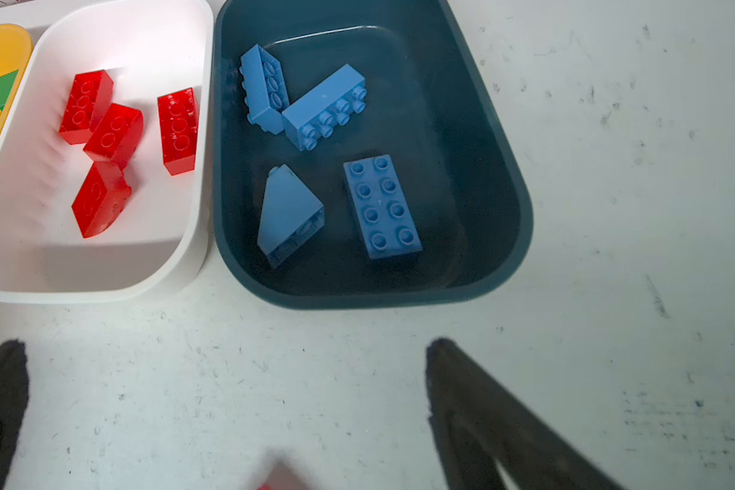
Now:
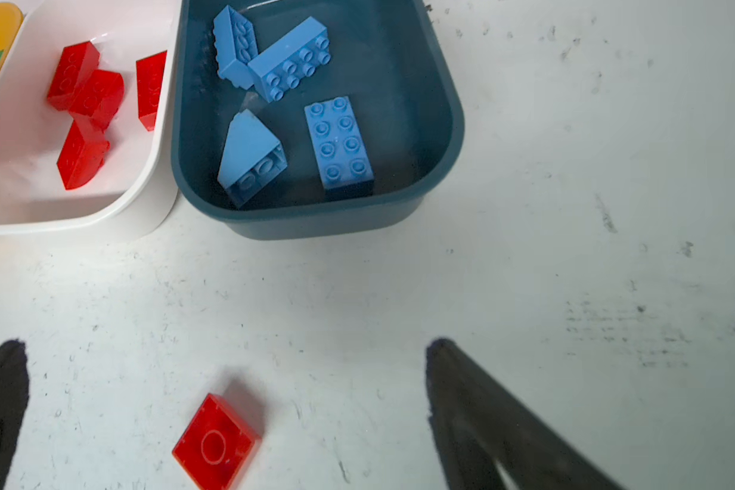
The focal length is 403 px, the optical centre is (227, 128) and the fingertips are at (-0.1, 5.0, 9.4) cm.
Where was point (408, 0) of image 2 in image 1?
[459, 62]
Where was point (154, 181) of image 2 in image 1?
[192, 247]
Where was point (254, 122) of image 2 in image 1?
[294, 181]
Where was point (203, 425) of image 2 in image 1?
out of view
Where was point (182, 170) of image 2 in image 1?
[226, 241]
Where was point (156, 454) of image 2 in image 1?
out of view
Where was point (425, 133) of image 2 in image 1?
[473, 201]
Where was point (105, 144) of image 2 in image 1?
[127, 189]
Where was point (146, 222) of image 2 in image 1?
[175, 281]
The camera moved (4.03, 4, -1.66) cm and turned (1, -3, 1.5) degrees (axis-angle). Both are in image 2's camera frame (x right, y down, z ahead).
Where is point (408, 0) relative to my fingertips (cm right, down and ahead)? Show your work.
Match in image 1: (459, 62)
Lens distortion: small
Without the rotation = (459, 62) rotated by (-1, 3, -1.5) degrees = (485, 61)
Parallax in x = 485 - 408 = 77 px
Pixels from centre = 485 - 227 = 258 px
Depth = (focal length × move right - pixels from centre × move ahead) / parallax = (403 × 4.03 - 258 × (-1.66)) / 77 = (1624.09 - (-428.28)) / 77 = 2052.37 / 77 = 26.7 cm
Right of the camera ≈ 12.0 cm
Down from the camera ≈ -7.9 cm
Offset = (right, down, depth) - fingertips = (12.0, -7.9, 26.7) - (-0.1, 5.0, 9.4) = (12.1, -12.9, 17.3) cm
Is that point where the fingertips would close? no
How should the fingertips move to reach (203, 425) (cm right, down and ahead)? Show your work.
Match in image 1: out of view, so can't triangulate
Depth ≈ 20.7 cm
Right of the camera ≈ -1.2 cm
Down from the camera ≈ 14.3 cm
Offset = (right, down, depth) - fingertips = (-1.2, 14.3, 20.7) - (-0.1, 5.0, 9.4) = (-1.1, 9.3, 11.3) cm
Is that point where the fingertips would close? no
